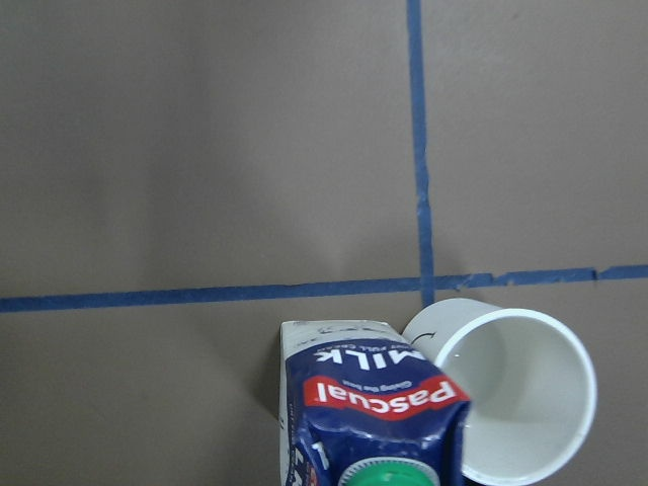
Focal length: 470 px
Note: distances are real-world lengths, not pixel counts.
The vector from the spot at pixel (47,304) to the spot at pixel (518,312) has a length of 29.2 cm.
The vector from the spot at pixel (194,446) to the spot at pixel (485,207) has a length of 26.2 cm.
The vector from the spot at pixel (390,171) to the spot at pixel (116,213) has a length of 18.8 cm.
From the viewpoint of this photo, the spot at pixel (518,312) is 24.9 cm away.
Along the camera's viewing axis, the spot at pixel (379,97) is 33.0 cm out.
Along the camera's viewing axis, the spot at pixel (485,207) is 33.8 cm out.
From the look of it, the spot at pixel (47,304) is 31.0 cm from the camera.
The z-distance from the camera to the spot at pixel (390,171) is 33.1 cm.
